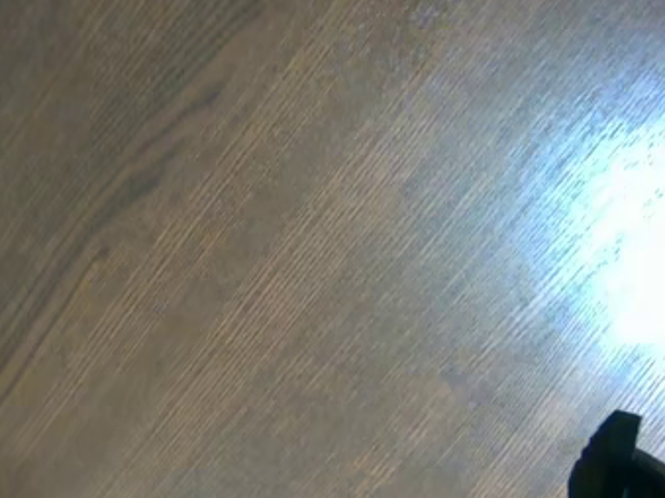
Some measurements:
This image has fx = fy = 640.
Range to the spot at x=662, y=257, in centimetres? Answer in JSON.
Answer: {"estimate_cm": 33.6}
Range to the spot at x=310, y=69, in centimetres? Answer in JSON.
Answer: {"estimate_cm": 30.7}
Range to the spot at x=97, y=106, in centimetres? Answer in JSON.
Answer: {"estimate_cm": 29.7}
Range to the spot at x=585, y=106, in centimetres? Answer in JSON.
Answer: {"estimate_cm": 32.4}
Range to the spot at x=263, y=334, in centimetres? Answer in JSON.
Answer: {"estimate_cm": 31.8}
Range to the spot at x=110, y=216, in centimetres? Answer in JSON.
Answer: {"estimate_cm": 30.3}
